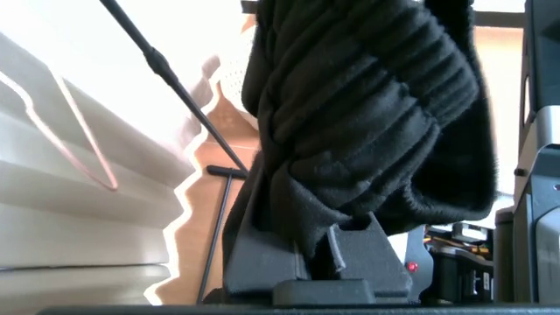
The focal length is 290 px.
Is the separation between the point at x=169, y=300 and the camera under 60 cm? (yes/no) no
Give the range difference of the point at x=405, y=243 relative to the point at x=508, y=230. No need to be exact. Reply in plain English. Close to 50 cm.
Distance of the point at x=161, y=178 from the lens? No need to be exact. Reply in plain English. Estimated at 121 cm.
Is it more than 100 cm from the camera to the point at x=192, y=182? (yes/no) yes
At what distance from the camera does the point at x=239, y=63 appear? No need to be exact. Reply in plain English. That's 128 cm.
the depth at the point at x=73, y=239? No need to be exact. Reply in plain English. 78 cm or so.
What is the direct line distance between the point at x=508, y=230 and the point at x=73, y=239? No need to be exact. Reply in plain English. Just about 97 cm.
